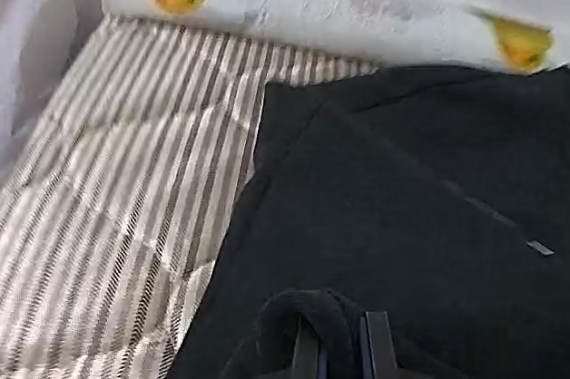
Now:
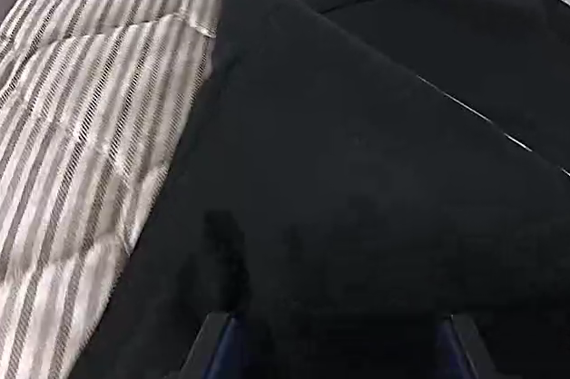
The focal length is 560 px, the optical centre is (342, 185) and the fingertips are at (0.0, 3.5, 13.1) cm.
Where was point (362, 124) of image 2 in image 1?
[394, 233]
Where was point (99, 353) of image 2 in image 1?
out of view
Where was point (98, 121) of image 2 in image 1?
[145, 214]
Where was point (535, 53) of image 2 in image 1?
[559, 149]
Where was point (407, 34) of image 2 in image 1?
[438, 135]
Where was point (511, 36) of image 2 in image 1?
[537, 133]
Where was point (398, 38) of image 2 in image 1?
[431, 140]
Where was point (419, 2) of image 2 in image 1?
[451, 100]
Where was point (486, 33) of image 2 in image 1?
[514, 132]
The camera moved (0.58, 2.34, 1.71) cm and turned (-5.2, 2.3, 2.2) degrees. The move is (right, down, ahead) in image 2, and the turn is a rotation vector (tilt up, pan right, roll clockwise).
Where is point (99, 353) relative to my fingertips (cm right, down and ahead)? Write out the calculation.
Same point in image 1: out of view, so can't triangulate
Depth: about 14.9 cm
Right of the camera: about -7.2 cm
Down from the camera: about 4.9 cm
Offset = (right, down, depth) - fingertips = (-7.2, 4.9, 14.9) - (0.0, 3.5, 13.1) = (-7.2, 1.4, 1.8) cm
Would closing now pinch that exact spot? no
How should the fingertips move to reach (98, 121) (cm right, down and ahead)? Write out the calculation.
Same point in image 1: (145, 214)
Lens distortion: too large to triangulate
Depth: about 23.1 cm
Right of the camera: about -10.9 cm
Down from the camera: about -2.9 cm
Offset = (right, down, depth) - fingertips = (-10.9, -2.9, 23.1) - (0.0, 3.5, 13.1) = (-10.9, -6.4, 10.0) cm
Would closing now pinch that exact spot? no
